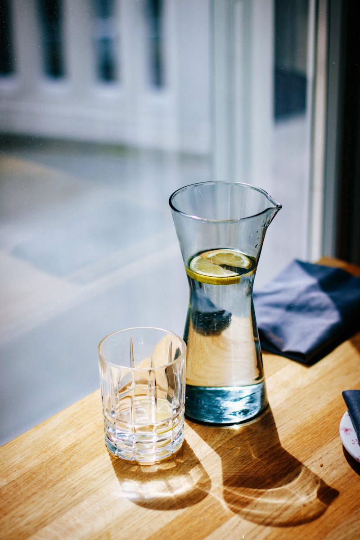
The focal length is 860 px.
please estimate depth for the lemon slice in water seen at 219,267
[millimetres] Leave out the unit.
803

Depth check: which is nearer the camera, the point at 68,373 or the lemon slice seen at 210,272?
lemon slice seen at 210,272

The carafe rim seen at 231,219 — depth? [millimetres] Leave out the unit.
772

i need the depth for the glass carafe
[millimetres] Leave out the unit.
798

What is the distance between the camera and the glass base seen at 225,402? [millimetres] Leave out the unit.
831

i need the depth for the point at 69,314
[millimetres] Leave out the unit.
1044

how far away is the point at 334,314 from the lemon slice seen at 210,272
[millimetres] Leave out the unit.
254

distance from camera to the point at 334,314? [millimetres] Leave out the unit.
997

